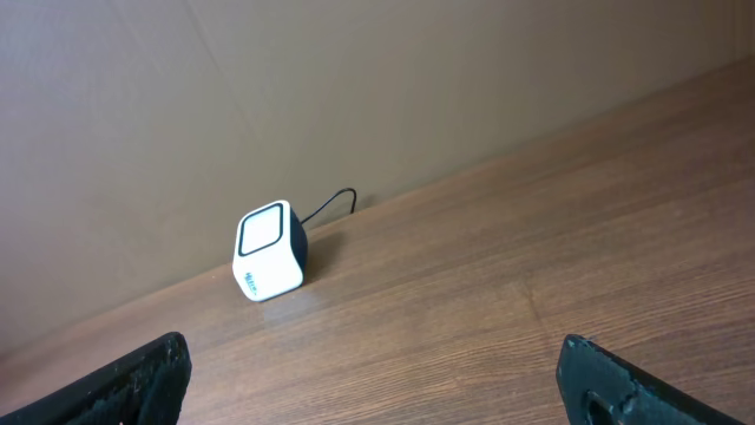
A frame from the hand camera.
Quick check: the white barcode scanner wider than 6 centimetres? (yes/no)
Yes
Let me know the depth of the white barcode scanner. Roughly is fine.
52 centimetres
